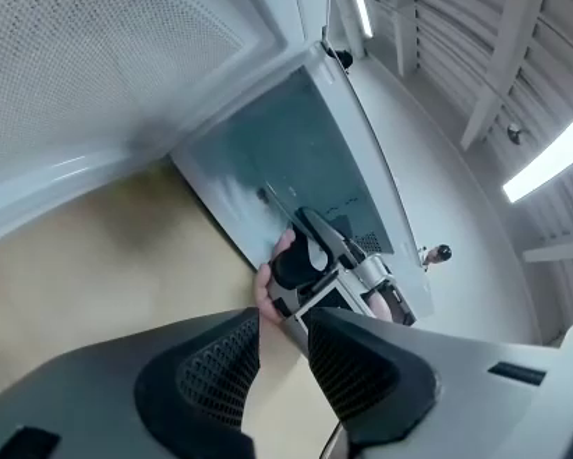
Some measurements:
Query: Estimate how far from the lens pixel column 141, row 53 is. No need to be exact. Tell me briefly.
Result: Pixel column 141, row 53 sits 7 cm from the camera.
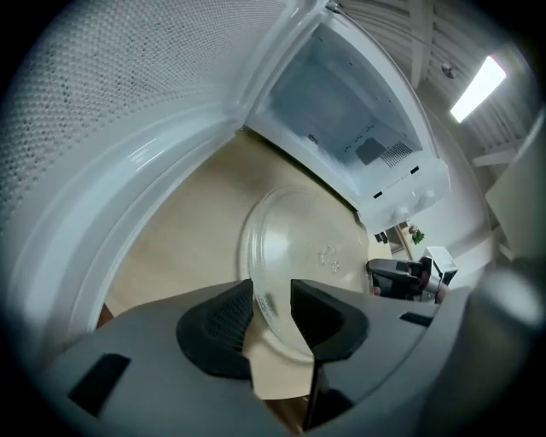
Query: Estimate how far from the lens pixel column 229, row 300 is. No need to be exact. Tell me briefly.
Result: Pixel column 229, row 300 sits 7 cm from the camera.
